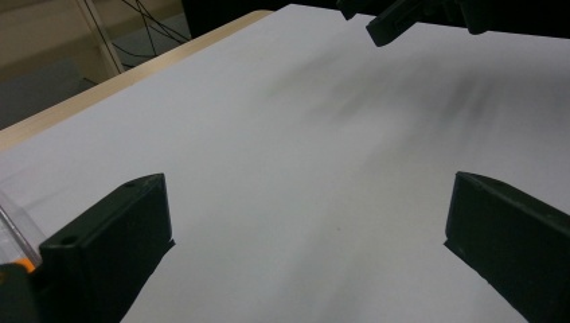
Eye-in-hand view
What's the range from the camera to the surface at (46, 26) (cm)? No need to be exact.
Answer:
111
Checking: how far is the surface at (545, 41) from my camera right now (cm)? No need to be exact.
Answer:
46
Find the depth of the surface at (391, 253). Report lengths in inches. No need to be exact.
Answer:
8
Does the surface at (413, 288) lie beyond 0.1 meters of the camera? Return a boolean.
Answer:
true
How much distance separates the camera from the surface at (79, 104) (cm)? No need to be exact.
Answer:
43
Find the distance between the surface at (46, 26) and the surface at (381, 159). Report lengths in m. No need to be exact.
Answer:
1.41
